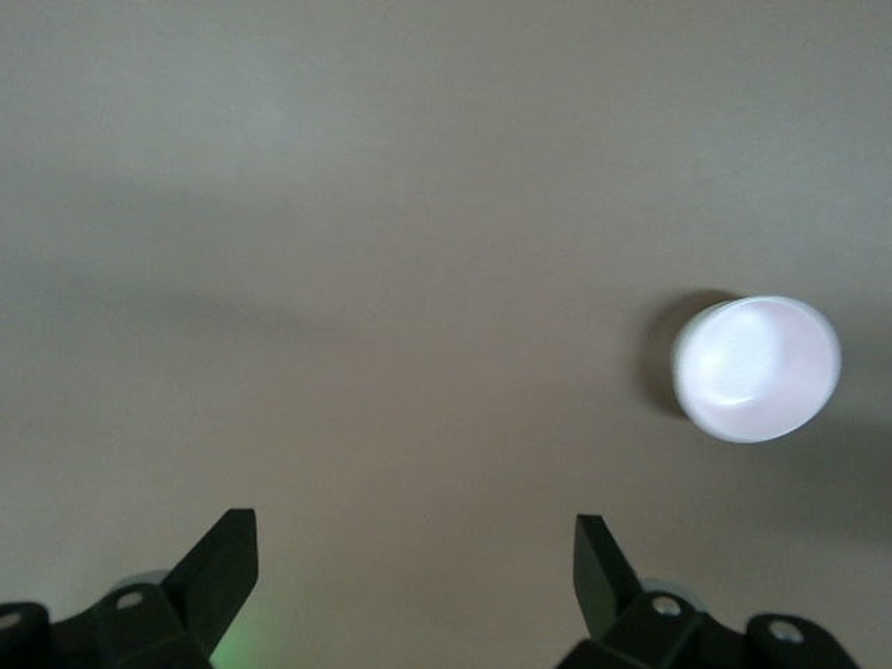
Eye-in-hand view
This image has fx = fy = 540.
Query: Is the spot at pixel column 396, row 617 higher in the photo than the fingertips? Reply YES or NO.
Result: NO.
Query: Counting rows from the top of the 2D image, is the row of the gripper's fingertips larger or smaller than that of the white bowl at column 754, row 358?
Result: The row number is larger for the gripper's fingertips.
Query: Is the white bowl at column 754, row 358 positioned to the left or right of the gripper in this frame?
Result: Should be right.
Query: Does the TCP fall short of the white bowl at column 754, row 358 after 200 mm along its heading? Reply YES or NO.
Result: YES
